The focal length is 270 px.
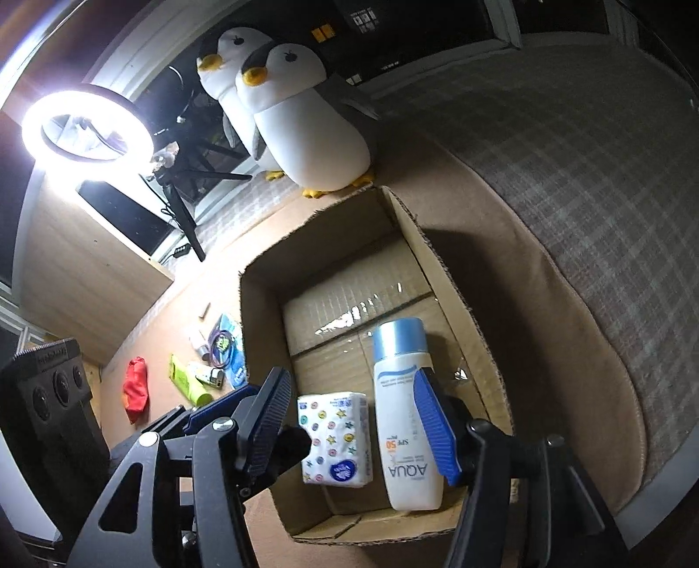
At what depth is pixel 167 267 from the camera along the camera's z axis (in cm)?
54.6

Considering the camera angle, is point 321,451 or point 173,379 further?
point 173,379

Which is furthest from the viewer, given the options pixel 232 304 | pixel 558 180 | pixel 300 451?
pixel 232 304

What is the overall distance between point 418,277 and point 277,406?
0.18m

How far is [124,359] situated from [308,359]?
0.65m

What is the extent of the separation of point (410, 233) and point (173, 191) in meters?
0.43

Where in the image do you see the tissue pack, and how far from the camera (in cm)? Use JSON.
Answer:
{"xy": [334, 437], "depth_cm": 18.6}

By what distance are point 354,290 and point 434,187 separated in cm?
14.9

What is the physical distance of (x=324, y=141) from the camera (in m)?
0.26

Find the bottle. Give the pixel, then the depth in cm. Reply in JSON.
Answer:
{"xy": [398, 393], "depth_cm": 17.8}

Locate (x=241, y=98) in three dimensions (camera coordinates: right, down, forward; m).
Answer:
(-0.124, -0.231, 0.222)

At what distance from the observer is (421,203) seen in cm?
27.4

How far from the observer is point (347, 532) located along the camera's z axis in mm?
143

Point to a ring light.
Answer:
(88,127)

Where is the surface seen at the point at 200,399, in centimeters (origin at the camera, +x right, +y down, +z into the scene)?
(-19.4, 12.5, 29.4)

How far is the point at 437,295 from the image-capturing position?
0.22 meters

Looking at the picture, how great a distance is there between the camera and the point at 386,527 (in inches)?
5.47

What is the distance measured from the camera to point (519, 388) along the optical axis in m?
0.17

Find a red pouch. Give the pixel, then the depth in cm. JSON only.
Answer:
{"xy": [136, 389], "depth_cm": 38.4}

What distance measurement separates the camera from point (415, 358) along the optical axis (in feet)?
0.61

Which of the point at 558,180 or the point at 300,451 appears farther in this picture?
the point at 558,180
